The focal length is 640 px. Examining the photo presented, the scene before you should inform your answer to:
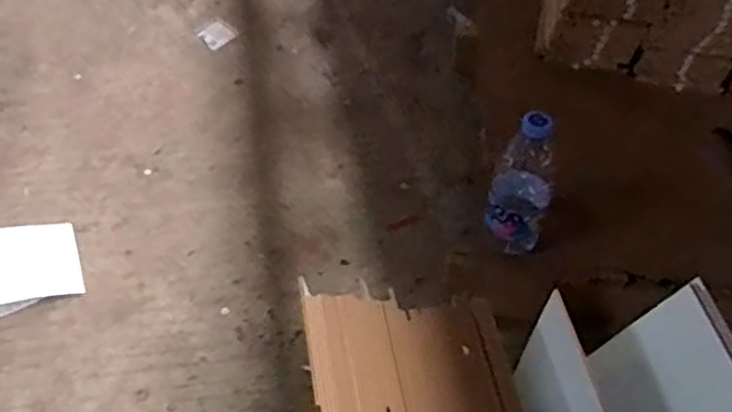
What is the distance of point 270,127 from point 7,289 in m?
0.463

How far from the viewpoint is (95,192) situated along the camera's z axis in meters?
1.019

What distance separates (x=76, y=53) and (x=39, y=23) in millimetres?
131

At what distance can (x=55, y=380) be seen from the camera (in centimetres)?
81.4

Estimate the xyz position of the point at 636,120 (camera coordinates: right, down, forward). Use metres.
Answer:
(0.437, -0.139, 1.035)

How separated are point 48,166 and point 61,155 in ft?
0.100

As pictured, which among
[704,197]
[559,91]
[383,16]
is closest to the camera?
[704,197]

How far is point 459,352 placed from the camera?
0.498 meters

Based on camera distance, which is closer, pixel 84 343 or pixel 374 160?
pixel 84 343

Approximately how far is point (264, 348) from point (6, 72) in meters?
0.767

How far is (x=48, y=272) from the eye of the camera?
2.964 ft

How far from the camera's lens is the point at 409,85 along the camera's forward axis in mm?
1206

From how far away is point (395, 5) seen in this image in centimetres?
132.9

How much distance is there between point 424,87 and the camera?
1.206 metres

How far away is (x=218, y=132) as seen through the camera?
110.0 centimetres

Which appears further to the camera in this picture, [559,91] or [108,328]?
[559,91]

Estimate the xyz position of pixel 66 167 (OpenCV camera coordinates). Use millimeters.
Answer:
(-490, -63, 1049)

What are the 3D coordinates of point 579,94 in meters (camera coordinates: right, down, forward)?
(0.357, -0.188, 1.075)

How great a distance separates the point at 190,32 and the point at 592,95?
2.502ft

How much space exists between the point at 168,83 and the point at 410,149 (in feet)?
1.525

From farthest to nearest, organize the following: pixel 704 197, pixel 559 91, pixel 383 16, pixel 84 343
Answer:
pixel 383 16 → pixel 559 91 → pixel 704 197 → pixel 84 343

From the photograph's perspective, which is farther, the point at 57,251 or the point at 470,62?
the point at 470,62

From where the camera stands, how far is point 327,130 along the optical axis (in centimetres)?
108.0
